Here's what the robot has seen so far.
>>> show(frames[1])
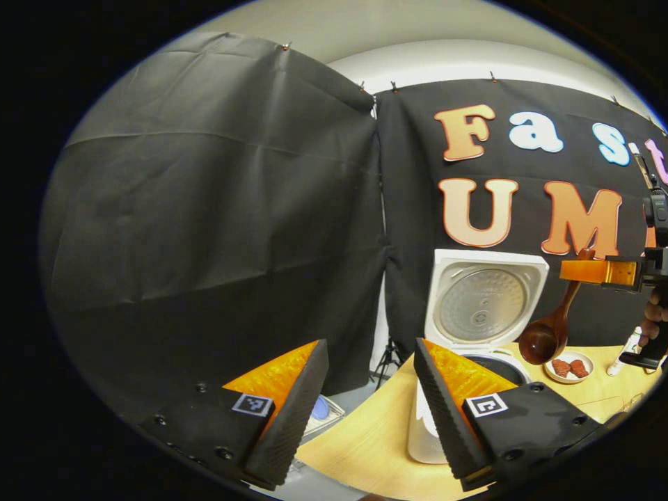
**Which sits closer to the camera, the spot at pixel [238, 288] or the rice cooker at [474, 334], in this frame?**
the rice cooker at [474, 334]

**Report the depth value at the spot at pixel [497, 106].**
58.9cm

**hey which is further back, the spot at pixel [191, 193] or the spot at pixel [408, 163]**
the spot at pixel [408, 163]

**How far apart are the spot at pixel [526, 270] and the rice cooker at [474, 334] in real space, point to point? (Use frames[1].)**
20.1cm

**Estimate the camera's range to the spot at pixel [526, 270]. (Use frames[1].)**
28.8cm

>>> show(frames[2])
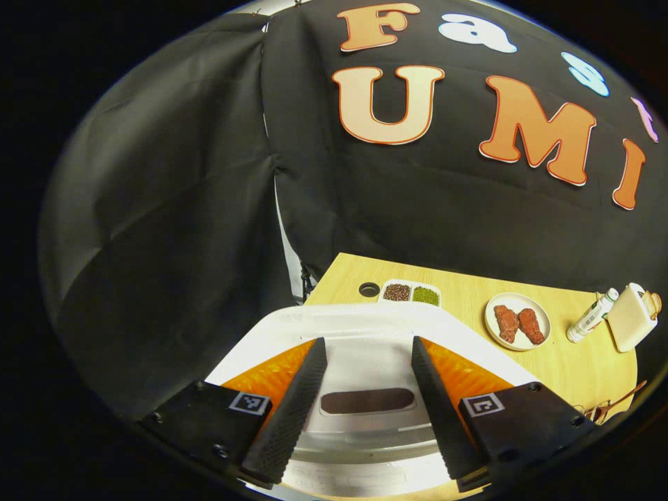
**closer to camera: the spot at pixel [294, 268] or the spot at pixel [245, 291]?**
the spot at pixel [245, 291]

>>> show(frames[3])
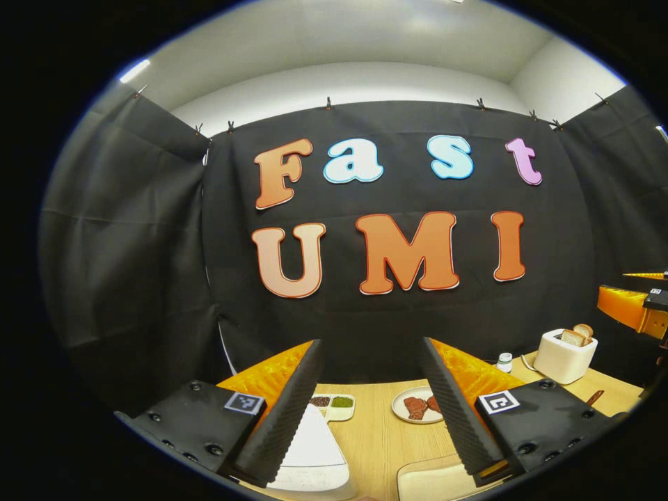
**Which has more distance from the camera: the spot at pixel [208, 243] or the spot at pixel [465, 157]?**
the spot at pixel [208, 243]

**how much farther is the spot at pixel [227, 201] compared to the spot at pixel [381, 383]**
24.3cm

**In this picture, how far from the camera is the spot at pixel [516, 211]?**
67.1cm

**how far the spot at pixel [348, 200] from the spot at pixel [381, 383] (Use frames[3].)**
85.4cm

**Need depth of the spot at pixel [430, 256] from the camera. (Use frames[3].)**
73.8cm

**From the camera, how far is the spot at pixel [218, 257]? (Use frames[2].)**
69.4cm

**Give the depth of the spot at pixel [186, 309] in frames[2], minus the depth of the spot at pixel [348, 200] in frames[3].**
-26.0cm

